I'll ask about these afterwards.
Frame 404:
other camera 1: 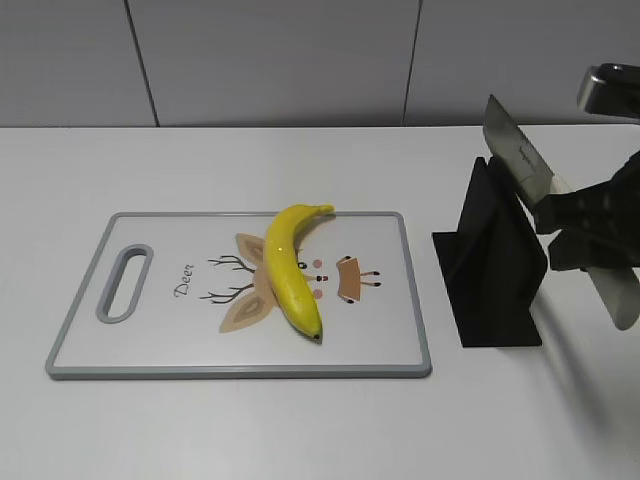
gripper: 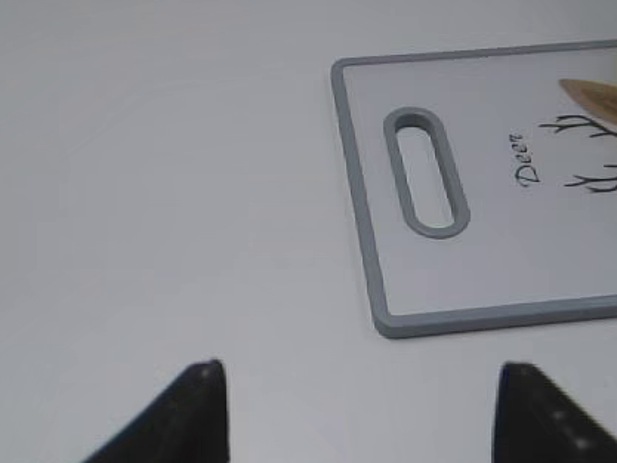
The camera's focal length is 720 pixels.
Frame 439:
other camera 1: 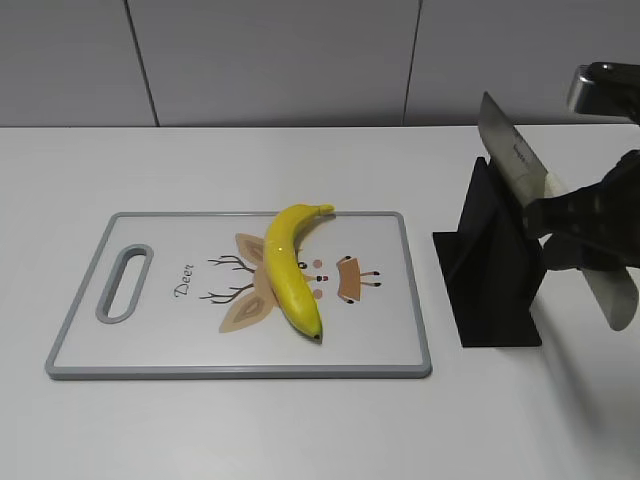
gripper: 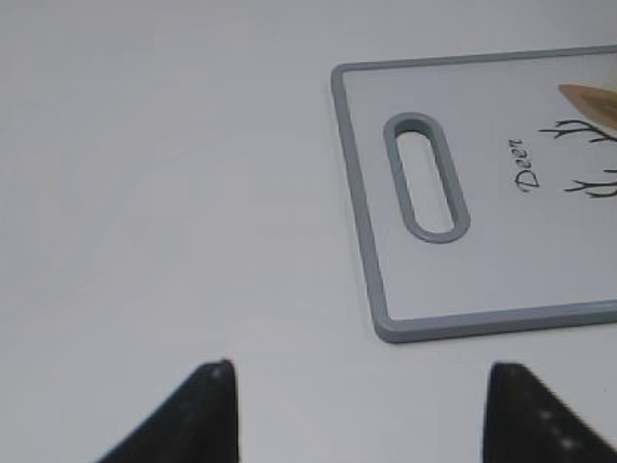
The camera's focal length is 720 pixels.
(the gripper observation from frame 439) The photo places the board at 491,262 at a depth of 40.7 centimetres.
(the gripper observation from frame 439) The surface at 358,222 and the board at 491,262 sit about 8.0 centimetres from each other.
